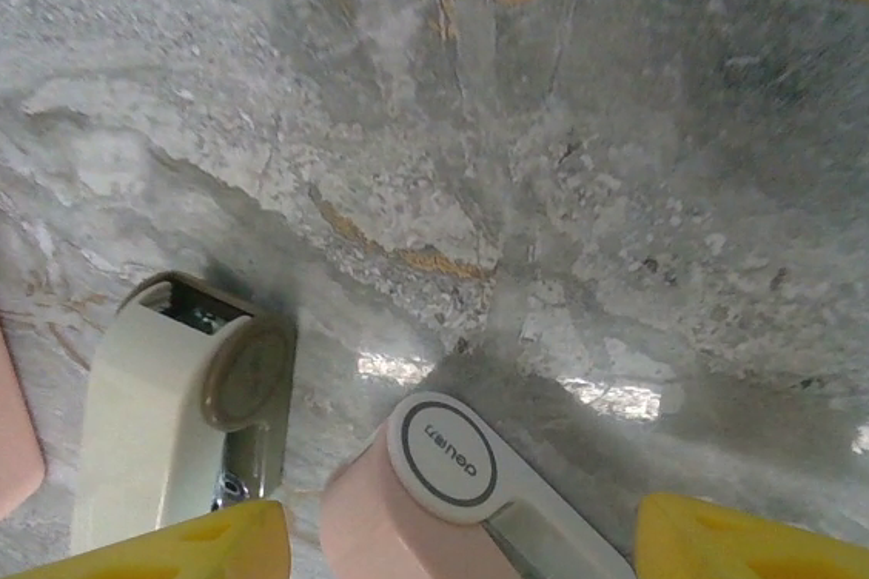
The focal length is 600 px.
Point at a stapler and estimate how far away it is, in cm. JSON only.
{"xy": [191, 373], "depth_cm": 10.8}
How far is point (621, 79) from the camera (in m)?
0.089
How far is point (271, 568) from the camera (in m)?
0.087
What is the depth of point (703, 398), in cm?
10.2
